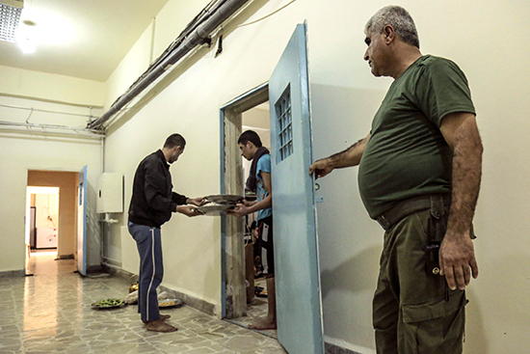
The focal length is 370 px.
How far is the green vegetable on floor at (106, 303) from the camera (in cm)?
391.4
